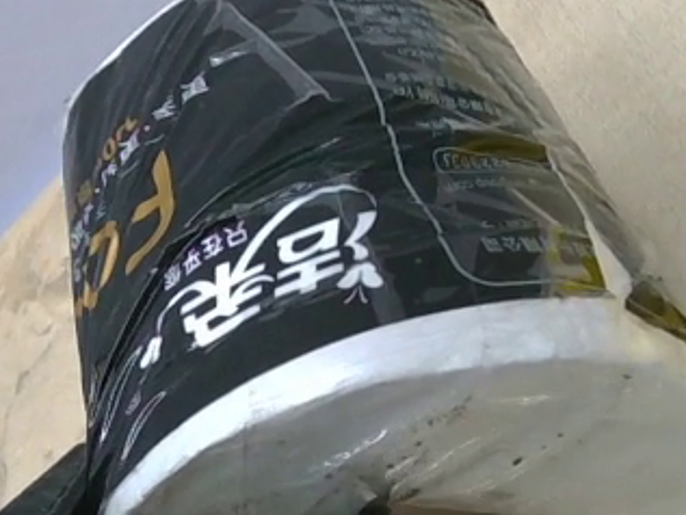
From this vantage point, how far off is pixel column 230, row 148?
A) 4.7 in
B) 2.6 in
A
So how far is pixel column 100, row 57 from pixel column 230, row 148?
A) 14.0 in
B) 8.9 in
B
How far does pixel column 665, row 321 lie from the point of view of this shot?
A) 8.8 in
B) 4.2 in
B
Using depth, how far is pixel column 585, row 394 from pixel column 394, row 373?
A) 0.5 in
B) 1.0 in
B
